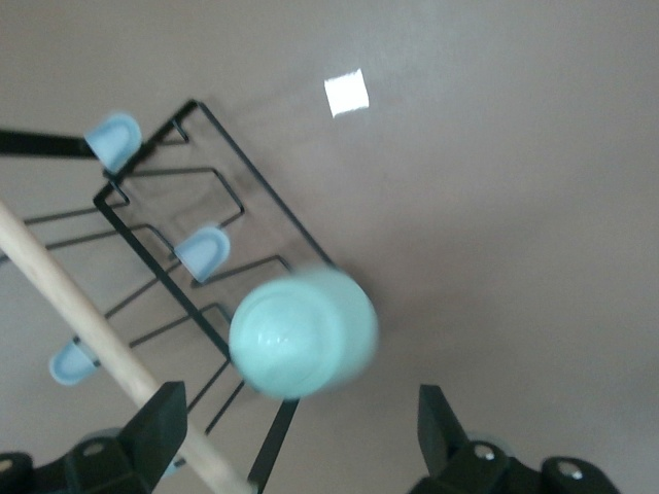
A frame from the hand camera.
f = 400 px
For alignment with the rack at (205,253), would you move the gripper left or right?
Left.
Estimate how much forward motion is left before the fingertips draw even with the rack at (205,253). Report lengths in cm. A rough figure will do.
2 centimeters.
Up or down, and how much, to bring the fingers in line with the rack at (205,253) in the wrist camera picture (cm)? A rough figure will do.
Up by 6 centimeters.
